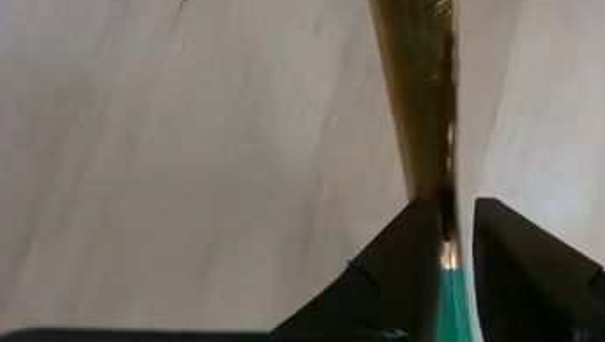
In this picture, how far from the camera is the surface at (474, 61)?
14.2 centimetres.
distance camera the surface at (248, 280)
12.3 centimetres.
At what distance from the camera does the surface at (4, 312) appear?
10.6 centimetres.
Along the viewing direction, how far away is the surface at (73, 101)?
10.8 centimetres.
